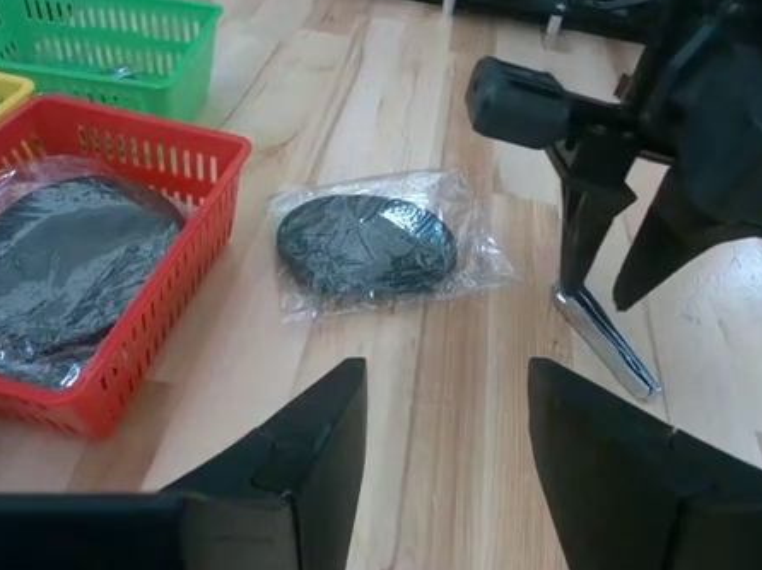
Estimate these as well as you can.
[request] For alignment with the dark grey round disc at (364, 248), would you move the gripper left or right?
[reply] left
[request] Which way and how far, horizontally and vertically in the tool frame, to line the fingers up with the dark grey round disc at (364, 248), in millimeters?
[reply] left 33 millimeters; down 28 millimeters
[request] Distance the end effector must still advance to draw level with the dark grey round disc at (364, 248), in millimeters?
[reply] 189 millimeters
